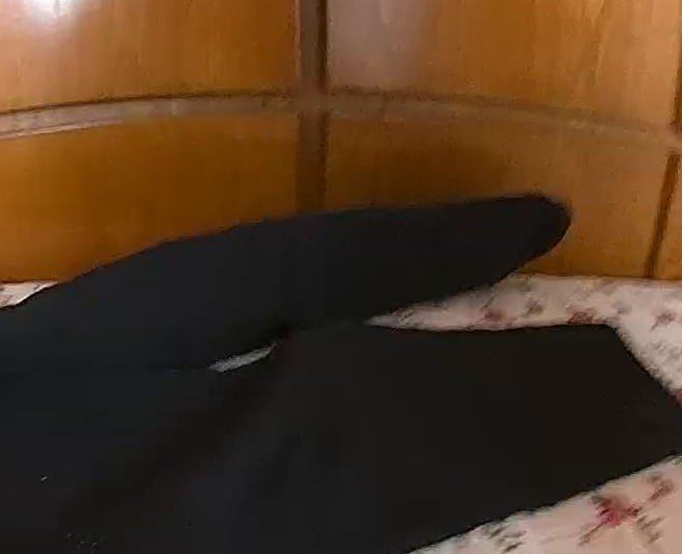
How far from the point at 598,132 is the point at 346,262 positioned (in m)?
0.329

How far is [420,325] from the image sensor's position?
19.62 inches

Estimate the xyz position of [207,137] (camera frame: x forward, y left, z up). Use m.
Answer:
(0.557, 0.114, 0.126)

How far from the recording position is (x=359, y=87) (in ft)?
1.840

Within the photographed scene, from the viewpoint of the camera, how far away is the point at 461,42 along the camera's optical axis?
1.828 feet

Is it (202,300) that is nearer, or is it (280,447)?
(280,447)

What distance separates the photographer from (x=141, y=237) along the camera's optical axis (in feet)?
1.901

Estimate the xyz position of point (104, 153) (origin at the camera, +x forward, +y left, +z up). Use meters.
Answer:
(0.544, 0.206, 0.117)

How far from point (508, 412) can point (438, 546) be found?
0.118 metres

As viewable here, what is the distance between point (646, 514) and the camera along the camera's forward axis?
32.1 cm

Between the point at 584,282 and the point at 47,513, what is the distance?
1.771 ft

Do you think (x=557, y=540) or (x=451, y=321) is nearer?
(x=557, y=540)

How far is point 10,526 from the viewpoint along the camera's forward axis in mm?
260

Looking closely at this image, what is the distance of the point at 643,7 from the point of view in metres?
0.563

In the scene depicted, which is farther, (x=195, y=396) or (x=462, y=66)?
(x=462, y=66)

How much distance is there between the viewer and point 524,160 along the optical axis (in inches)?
24.13

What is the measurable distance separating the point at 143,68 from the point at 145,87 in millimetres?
18

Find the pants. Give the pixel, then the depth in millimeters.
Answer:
(121, 455), 315 millimeters
